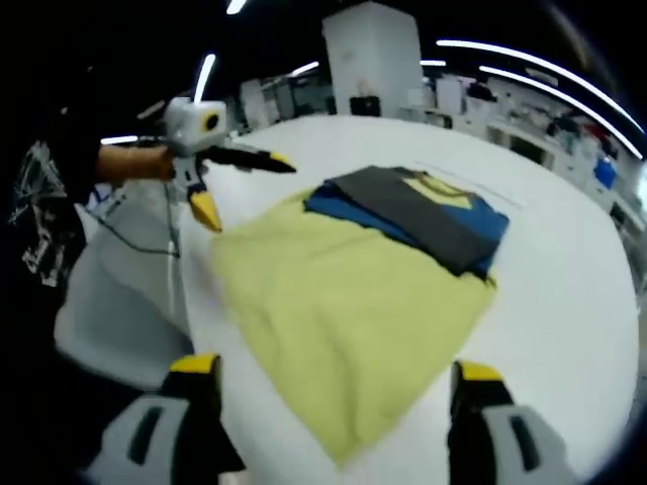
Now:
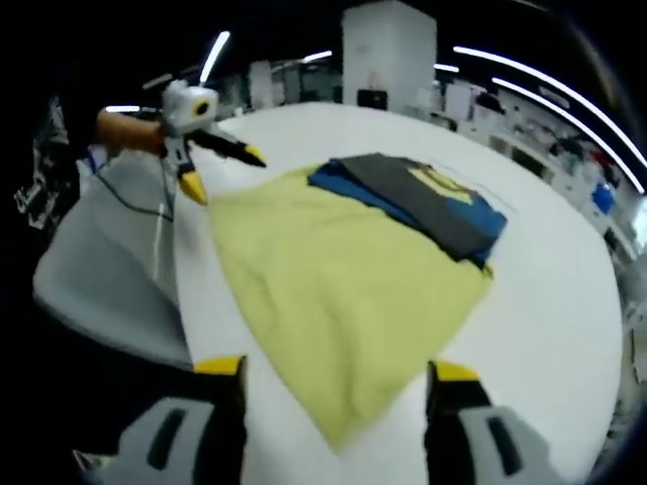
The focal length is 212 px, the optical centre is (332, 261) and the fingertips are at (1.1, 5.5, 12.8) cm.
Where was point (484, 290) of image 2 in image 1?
[488, 301]
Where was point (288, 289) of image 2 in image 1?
[290, 322]
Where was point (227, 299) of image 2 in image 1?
[235, 333]
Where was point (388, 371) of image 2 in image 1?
[390, 394]
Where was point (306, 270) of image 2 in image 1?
[306, 301]
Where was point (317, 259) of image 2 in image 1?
[317, 289]
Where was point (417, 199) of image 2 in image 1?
[413, 213]
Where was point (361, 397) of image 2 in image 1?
[364, 422]
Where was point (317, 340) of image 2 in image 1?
[320, 369]
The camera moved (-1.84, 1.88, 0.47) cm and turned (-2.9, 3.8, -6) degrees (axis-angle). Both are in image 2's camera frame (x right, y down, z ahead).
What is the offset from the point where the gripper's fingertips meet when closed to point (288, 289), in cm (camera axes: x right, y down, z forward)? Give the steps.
Same point in image 1: (290, 322)
Lens distortion: too large to triangulate
Depth by eye ≈ 19.6 cm
Right of the camera = (x − centre x) × depth / focal length = (288 − 332) × 19.6 / 212 = -4.1 cm
Down from the camera = (y − centre y) × depth / focal length = (289 − 261) × 19.6 / 212 = 2.6 cm
From the fingertips = (right, down, depth) − fingertips = (-4.1, 2.6, 19.6) − (1.1, 5.5, 12.8) = (-5.2, -2.9, 6.8) cm
Between the fingers? no
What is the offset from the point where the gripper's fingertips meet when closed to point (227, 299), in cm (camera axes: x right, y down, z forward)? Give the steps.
Same point in image 1: (235, 333)
Lens distortion: too large to triangulate
Depth by eye ≈ 18.9 cm
Right of the camera ≈ -10.3 cm
Down from the camera ≈ 3.7 cm
From the fingertips = (right, down, depth) − fingertips = (-10.3, 3.7, 18.9) − (1.1, 5.5, 12.8) = (-11.4, -1.8, 6.1) cm
Between the fingers? no
